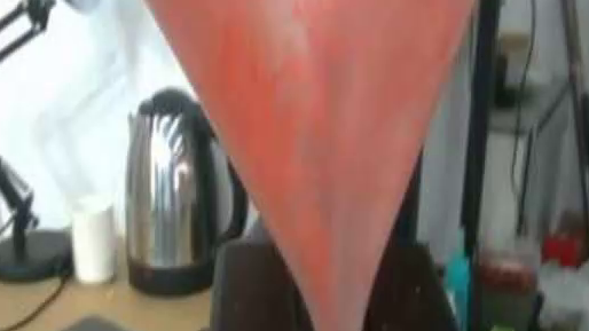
Tell me the width of the cup in the real world. Answer: 69 millimetres
Need depth of the cup from the camera. Answer: 890 millimetres
